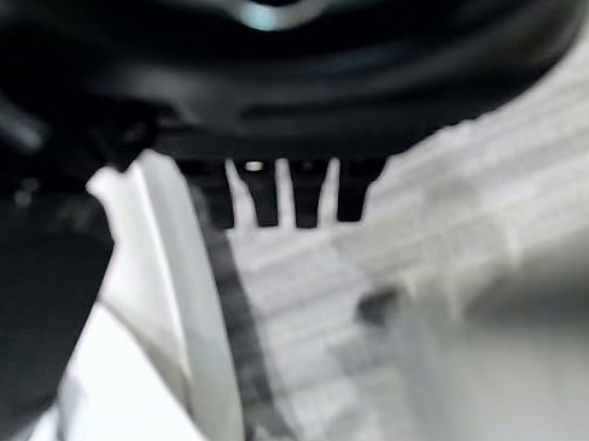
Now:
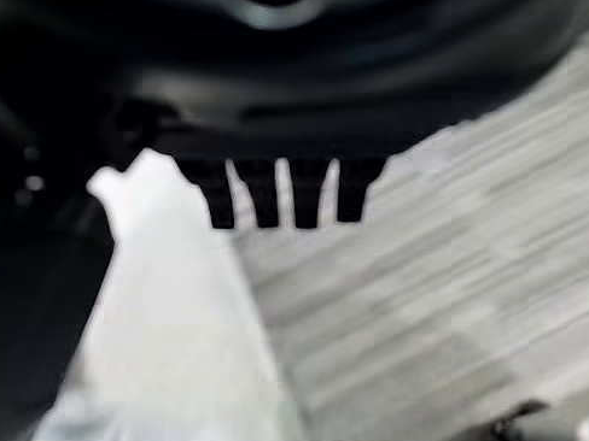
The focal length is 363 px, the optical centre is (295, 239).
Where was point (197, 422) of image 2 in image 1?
hidden
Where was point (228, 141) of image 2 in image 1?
on the gripper
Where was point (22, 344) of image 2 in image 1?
on the gripper
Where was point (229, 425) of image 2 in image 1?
[123, 287]
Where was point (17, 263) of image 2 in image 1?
on the gripper
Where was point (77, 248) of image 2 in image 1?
on the gripper
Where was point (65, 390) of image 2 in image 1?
hidden
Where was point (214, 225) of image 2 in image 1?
on the gripper
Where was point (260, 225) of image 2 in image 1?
on the gripper
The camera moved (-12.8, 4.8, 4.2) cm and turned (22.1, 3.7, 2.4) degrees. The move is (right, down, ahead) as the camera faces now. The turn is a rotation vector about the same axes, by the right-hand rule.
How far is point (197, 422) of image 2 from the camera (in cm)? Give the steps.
In image 1: hidden, so can't triangulate
Depth by eye ≈ 22.4 cm
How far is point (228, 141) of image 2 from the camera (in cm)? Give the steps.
In image 1: it moves with the camera, so can't triangulate
Depth by eye ≈ 6.8 cm
